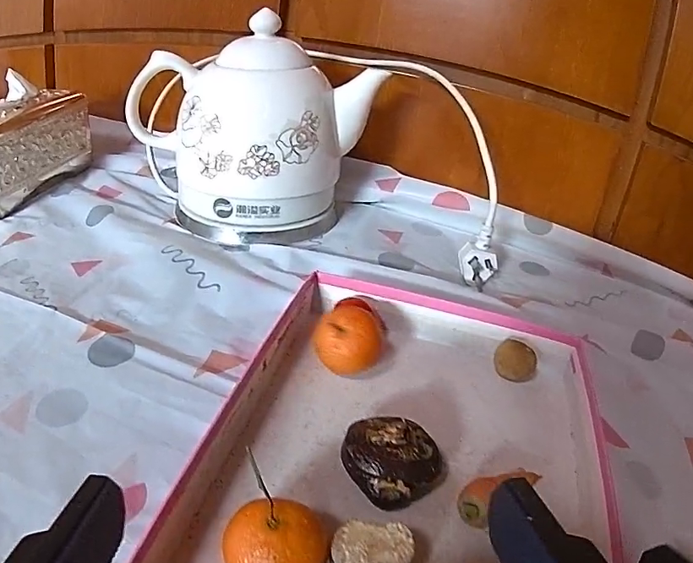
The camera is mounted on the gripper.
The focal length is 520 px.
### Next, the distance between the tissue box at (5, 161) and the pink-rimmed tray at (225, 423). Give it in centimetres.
40 centimetres

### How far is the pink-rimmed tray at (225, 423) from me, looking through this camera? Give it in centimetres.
23 centimetres

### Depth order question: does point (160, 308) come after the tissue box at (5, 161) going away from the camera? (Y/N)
N

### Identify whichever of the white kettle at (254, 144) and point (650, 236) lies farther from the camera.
Point (650, 236)

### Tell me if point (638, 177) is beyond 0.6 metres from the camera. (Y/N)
N

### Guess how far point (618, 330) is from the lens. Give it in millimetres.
383 millimetres

